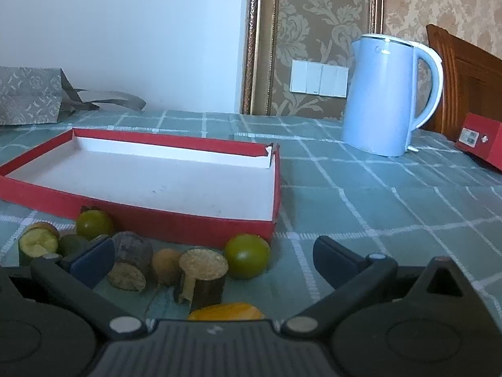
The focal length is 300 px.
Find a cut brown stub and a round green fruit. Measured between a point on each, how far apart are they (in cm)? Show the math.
Cut brown stub: pixel (203, 278), depth ≈ 17.9 cm
Round green fruit: pixel (247, 256), depth ≈ 21.3 cm
Difference in the image plane ≈ 3.2 cm
Depth difference = 21.3 − 17.9 = 3.4 cm
Straight-line distance = √(difference in the image plane² + depth difference²) = √(3.2² + 3.4²) = 4.7 cm
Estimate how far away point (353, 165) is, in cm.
46.7
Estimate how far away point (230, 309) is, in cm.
16.9
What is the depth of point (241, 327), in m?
0.06
